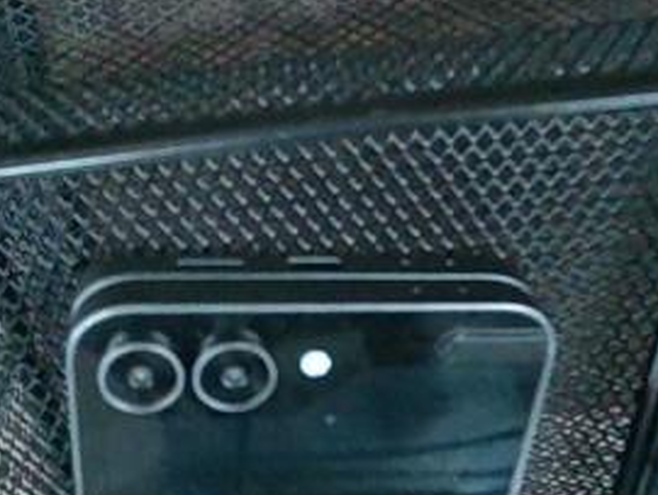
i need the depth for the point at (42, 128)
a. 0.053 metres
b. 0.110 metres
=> b
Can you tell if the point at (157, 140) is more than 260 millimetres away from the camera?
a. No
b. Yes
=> a
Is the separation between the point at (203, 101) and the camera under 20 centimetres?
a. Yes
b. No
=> a
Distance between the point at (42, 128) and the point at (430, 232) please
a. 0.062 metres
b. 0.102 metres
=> a
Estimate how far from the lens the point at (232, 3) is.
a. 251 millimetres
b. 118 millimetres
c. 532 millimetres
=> a
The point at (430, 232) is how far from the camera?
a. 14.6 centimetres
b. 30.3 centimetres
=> a
